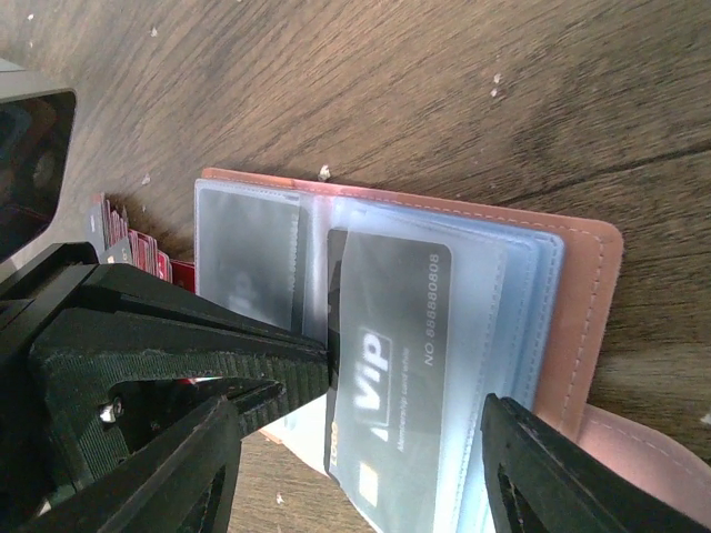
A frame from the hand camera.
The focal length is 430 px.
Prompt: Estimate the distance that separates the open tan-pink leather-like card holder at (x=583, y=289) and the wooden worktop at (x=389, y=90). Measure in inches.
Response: That's roughly 3.0 inches.

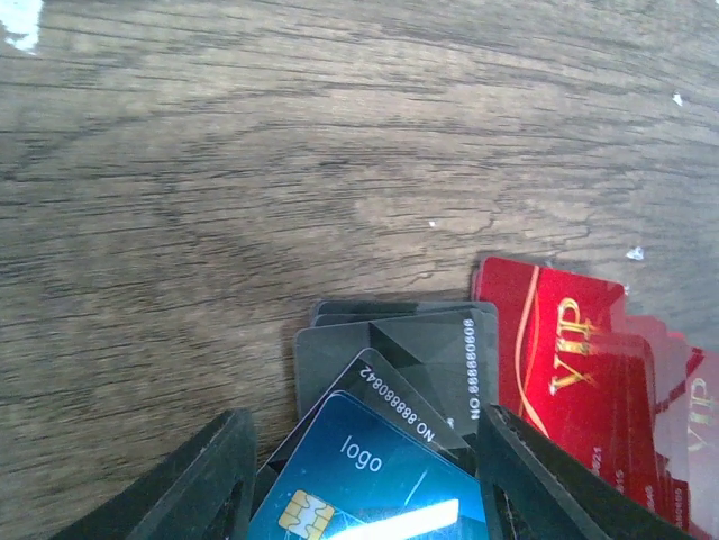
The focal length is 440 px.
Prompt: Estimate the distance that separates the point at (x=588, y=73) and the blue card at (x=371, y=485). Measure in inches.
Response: That's roughly 6.2 inches.

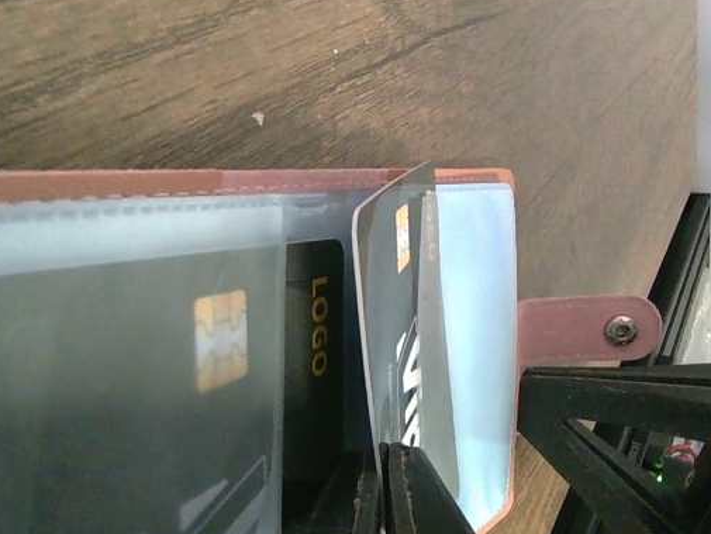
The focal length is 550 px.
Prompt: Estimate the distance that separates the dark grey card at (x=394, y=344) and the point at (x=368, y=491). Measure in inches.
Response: That's roughly 1.2 inches.

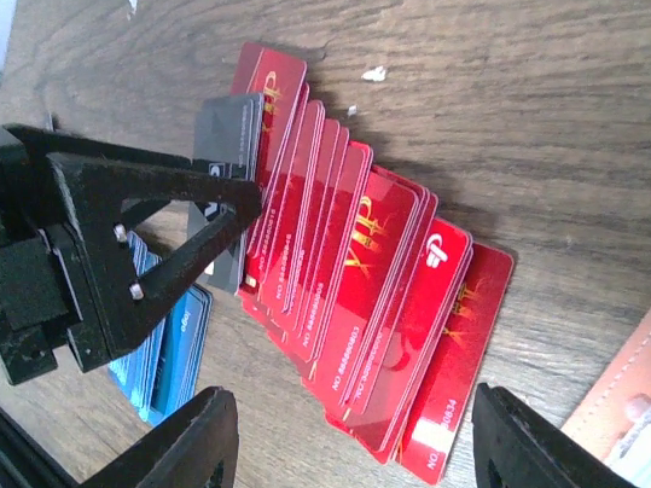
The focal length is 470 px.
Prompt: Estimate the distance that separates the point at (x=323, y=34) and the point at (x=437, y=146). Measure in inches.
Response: That's roughly 2.9 inches.

